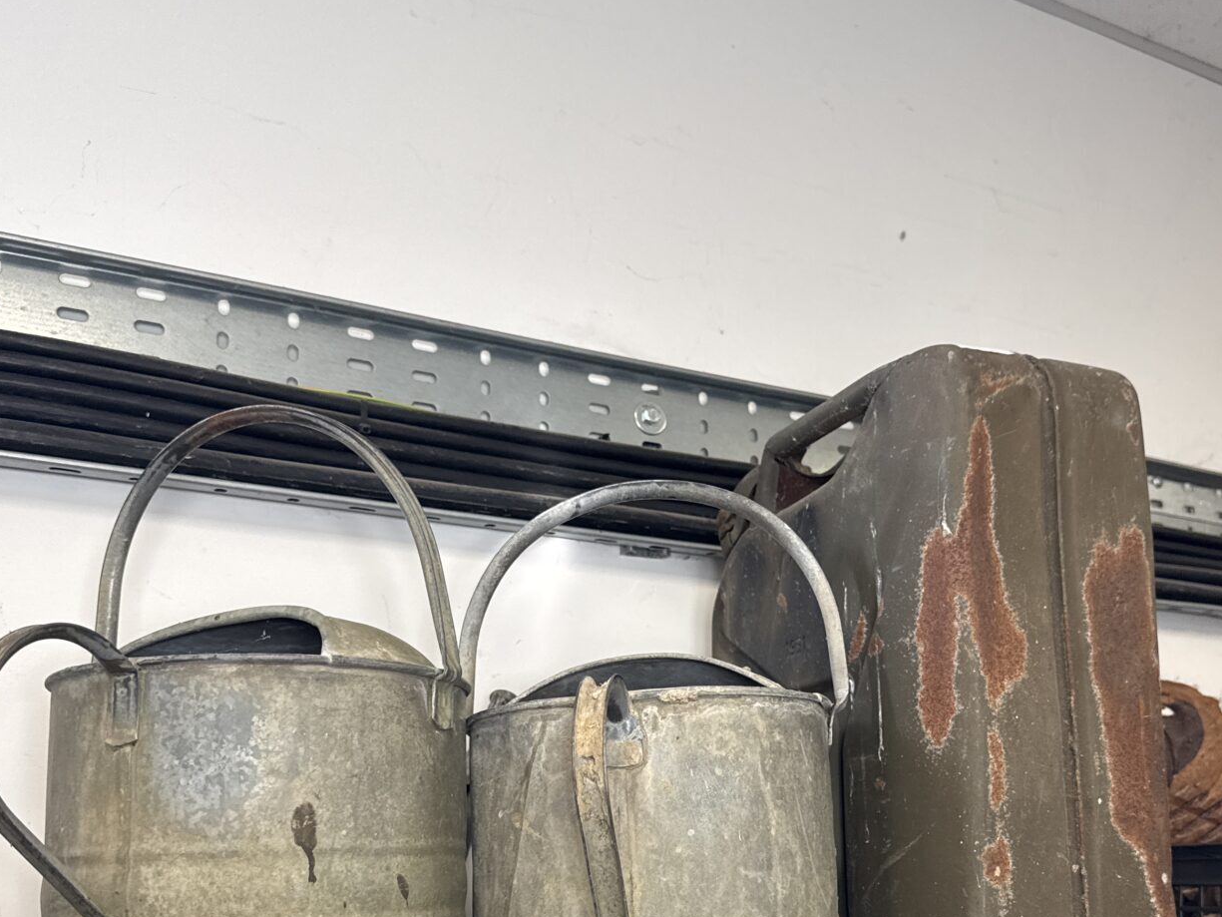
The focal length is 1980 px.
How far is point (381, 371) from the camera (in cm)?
133.8
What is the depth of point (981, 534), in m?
1.117
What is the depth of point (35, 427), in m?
1.204
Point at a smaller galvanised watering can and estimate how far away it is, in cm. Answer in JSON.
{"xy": [658, 908], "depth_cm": 103.7}
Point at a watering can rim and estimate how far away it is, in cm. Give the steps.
Pixel: (329, 655)
Edge pixels: (49, 677), (435, 664)
Apparent size = sqrt((435 - 49)**2 + (677 - 664)**2) = 386 px
True size ~ 20.6 cm
Distance from the camera = focal length * true size / apparent size = 1980 * 20.6 / 386 = 105.7 cm
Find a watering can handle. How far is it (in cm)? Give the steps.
Pixel: (661, 496)
Edge pixels: (502, 547), (821, 570)
Apparent size = sqrt((821 - 502)**2 + (570 - 547)**2) = 320 px
True size ~ 18.8 cm
Distance from the camera = focal length * true size / apparent size = 1980 * 18.8 / 320 = 116.3 cm
